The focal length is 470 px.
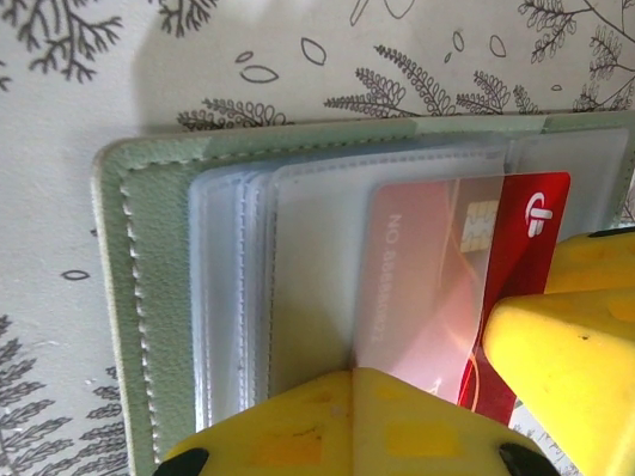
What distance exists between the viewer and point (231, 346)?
0.253 ft

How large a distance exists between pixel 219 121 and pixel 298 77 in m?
0.015

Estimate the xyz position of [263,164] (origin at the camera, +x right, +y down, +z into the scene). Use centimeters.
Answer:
(-0.8, -1.1, 7.1)

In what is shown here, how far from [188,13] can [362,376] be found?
66 mm

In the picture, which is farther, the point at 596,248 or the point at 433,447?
the point at 596,248

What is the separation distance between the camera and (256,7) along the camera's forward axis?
0.067 meters

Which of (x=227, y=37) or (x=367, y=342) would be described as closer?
(x=227, y=37)

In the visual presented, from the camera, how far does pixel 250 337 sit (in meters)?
0.076

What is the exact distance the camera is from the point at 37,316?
2.65 inches

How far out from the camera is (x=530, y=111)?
0.373 feet

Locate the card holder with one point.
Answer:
[139, 296]

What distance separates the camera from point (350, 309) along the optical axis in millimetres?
85

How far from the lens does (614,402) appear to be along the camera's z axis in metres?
0.081

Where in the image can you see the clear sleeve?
[318,260]

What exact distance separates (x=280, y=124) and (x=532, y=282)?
7.2 centimetres

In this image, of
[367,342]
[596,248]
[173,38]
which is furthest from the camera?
[596,248]

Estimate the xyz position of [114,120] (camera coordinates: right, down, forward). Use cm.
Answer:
(-2.7, -1.6, 6.3)

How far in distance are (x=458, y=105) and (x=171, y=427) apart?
0.280ft

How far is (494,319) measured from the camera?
4.14 inches
